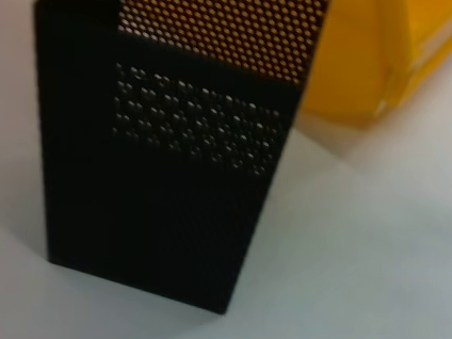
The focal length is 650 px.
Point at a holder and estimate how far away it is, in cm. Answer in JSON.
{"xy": [176, 165], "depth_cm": 19.5}
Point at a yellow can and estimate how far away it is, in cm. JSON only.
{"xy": [399, 48], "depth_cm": 27.0}
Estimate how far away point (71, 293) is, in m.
0.246
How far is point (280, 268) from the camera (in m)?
0.271
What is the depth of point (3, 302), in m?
0.239
